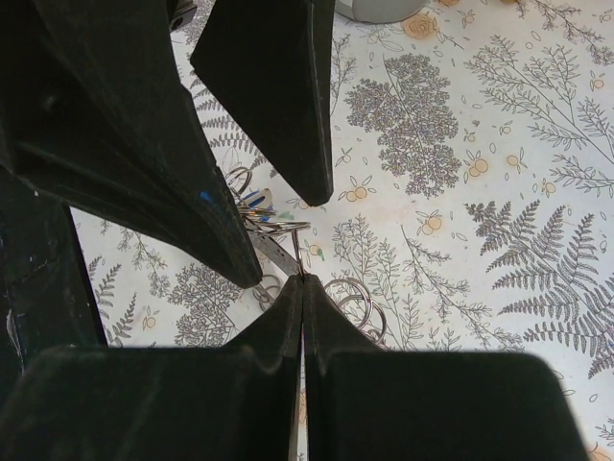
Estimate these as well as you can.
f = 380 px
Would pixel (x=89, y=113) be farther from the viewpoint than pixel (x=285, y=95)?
no

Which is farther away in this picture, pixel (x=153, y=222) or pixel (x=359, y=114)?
pixel (x=359, y=114)

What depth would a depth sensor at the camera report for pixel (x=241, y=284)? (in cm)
13.1cm

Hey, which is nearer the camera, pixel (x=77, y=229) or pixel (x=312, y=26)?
pixel (x=312, y=26)

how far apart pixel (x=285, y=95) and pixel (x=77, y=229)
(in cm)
27.5cm

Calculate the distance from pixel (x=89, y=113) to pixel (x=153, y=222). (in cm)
3.6cm

